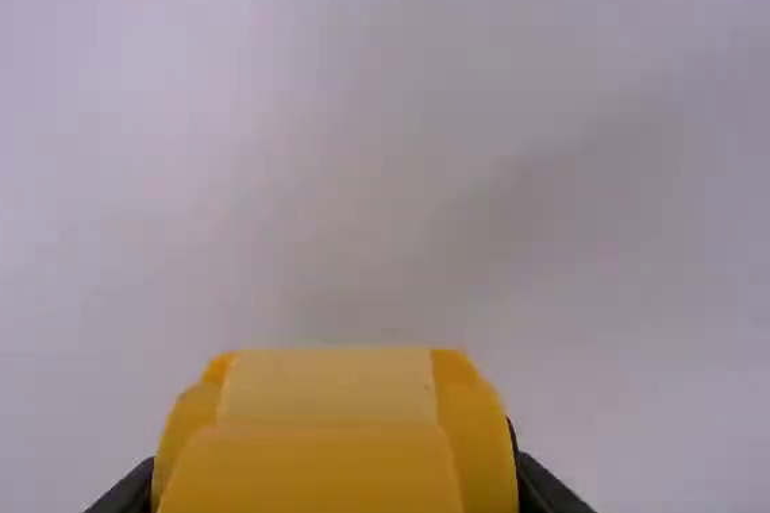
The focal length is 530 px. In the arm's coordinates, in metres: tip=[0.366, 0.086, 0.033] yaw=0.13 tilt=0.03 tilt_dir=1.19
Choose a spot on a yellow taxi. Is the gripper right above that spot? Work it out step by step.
Yellow taxi: pixel (311, 501)
Spot straight below the gripper: (339, 314)
Error right in the picture ≈ -0.004 m
Error up in the picture ≈ 0.025 m (measured in the arm's xy plane; from this camera angle, the point appears below the landing spot)
Picture right, in the arm's axes = (cos(yaw), sin(yaw)) = (cos(0.13), sin(0.13)) = (0.992, 0.130)
Picture up, in the arm's axes = (-sin(yaw), cos(yaw)) = (-0.130, 0.992)
Move = error right × picture right + error up × picture up = -0.004 × (0.992, 0.130) + 0.025 × (-0.130, 0.992) = (-0.007, 0.024) m
Goal = tip + move = (0.366, 0.086) + (-0.007, 0.024) = (0.359, 0.110) m
Length of the move = √((-0.007)² + 0.024²) = 0.025 m
Lined up (within 0.02 m)? 0.025 ≥ 0.02, so no
